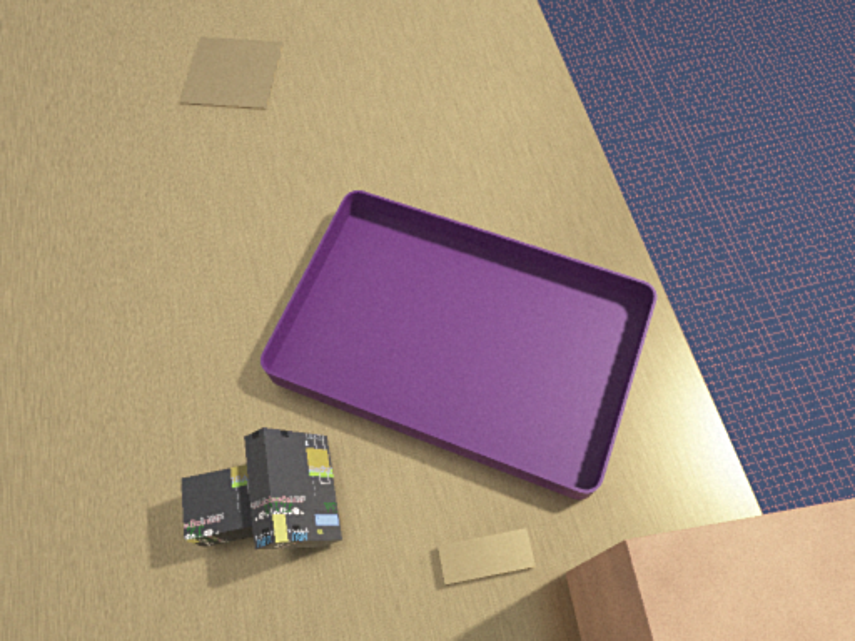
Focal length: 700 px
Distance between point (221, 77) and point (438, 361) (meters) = 0.462
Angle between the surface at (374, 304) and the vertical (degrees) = 90
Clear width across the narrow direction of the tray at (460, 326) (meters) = 0.218
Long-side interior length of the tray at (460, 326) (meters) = 0.335
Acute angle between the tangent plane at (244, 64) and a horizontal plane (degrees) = 0
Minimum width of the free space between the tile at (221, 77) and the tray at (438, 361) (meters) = 0.183
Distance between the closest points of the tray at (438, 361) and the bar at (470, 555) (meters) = 0.042
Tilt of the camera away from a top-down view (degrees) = 24
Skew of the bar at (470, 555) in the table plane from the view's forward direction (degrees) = 83
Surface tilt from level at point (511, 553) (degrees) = 0
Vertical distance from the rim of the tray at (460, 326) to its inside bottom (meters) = 0.031
